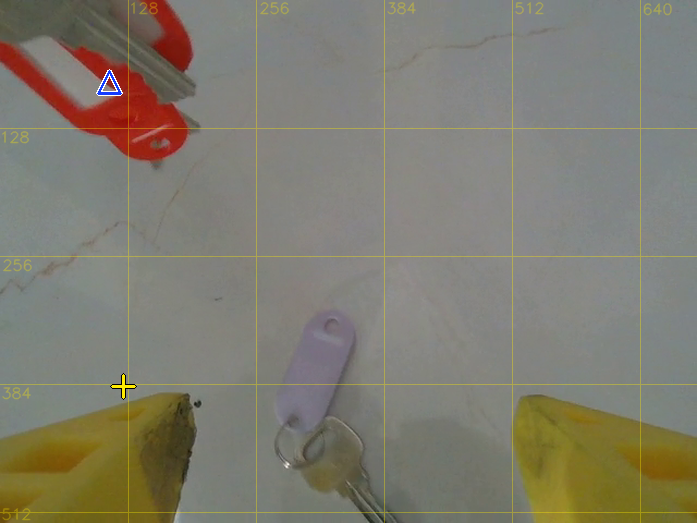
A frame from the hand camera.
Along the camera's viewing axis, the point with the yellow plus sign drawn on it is 18 centimeters out.
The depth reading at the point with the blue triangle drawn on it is 12 centimeters.
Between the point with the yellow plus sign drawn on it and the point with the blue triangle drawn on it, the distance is 12 centimeters.
